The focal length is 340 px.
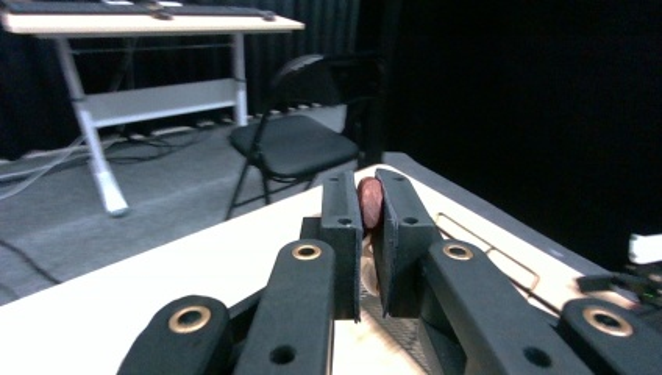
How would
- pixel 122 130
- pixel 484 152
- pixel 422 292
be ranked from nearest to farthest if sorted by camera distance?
pixel 422 292 < pixel 484 152 < pixel 122 130

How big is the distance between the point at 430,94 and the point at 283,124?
68.2cm

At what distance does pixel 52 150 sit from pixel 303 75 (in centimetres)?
153.5

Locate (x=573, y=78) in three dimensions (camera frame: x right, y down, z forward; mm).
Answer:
(794, -351, 1088)

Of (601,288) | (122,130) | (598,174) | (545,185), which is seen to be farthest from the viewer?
(122,130)

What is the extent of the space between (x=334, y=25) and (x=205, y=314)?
2.517m

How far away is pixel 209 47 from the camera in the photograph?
1.810 m

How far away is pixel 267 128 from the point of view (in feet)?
3.929

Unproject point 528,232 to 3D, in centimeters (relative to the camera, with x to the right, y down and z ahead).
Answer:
(82.4, 18.6, 139.0)

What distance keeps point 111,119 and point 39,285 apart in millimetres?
790

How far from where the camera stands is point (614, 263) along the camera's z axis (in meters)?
1.181

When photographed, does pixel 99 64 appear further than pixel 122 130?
No

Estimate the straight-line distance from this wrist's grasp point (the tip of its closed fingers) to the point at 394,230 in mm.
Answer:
36

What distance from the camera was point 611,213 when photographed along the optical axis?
3.741 ft

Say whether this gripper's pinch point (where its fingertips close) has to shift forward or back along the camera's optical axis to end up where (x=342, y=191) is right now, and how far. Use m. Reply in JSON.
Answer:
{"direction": "back", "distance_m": 0.019}

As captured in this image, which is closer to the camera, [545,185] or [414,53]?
[545,185]

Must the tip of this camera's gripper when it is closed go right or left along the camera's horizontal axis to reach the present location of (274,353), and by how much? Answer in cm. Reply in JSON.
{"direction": "left", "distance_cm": 1.9}

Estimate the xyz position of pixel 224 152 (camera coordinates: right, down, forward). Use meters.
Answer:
(-0.590, -0.195, 1.893)

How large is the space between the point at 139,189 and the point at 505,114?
157.9 centimetres

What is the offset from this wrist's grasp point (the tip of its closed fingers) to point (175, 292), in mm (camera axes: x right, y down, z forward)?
(-200, 124, 301)

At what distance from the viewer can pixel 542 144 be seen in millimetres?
1226

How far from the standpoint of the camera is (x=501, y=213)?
1.458m

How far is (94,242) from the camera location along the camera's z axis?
1.240 metres

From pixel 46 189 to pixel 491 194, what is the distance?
1.940 metres

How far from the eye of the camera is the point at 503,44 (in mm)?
1199

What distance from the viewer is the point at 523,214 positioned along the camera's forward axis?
4.510ft

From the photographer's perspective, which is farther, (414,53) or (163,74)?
(163,74)
